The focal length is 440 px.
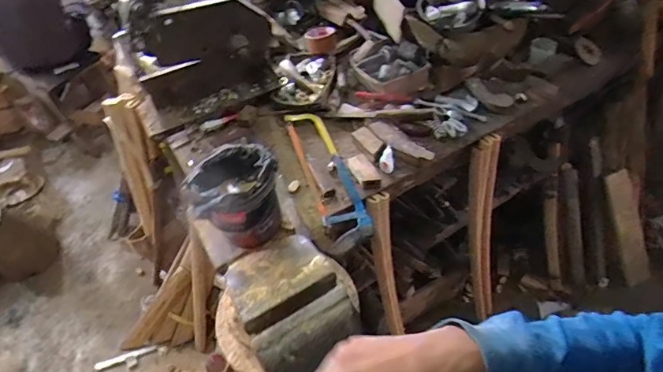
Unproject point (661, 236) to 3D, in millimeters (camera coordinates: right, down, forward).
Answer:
(1559, 241, 2074)

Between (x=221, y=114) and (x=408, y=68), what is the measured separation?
548 millimetres

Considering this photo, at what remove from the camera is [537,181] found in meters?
1.682

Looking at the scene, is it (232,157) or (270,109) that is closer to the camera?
(232,157)

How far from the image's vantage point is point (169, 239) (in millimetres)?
1557

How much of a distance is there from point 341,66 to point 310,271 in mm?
845

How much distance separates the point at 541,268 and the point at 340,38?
1276 millimetres

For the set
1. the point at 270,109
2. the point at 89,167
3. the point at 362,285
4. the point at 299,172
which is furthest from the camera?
the point at 89,167

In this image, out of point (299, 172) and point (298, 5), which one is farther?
point (298, 5)

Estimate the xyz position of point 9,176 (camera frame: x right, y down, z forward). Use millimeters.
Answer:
(-1539, -47, 2094)

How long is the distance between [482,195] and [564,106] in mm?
617

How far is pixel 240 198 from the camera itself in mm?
647

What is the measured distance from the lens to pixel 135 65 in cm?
113.0

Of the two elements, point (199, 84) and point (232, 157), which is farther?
point (199, 84)

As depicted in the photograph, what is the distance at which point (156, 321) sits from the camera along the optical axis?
157.1 cm

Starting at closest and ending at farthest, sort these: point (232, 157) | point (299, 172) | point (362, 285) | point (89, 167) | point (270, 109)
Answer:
1. point (232, 157)
2. point (299, 172)
3. point (270, 109)
4. point (362, 285)
5. point (89, 167)

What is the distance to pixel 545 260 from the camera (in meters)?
1.850

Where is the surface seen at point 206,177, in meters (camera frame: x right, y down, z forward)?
(-0.199, -0.013, 0.696)

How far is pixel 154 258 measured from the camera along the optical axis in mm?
1619

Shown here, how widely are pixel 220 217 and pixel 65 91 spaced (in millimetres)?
2082

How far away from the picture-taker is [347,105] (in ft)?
3.975

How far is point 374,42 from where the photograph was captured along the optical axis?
1305mm

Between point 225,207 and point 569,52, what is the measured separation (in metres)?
1.355
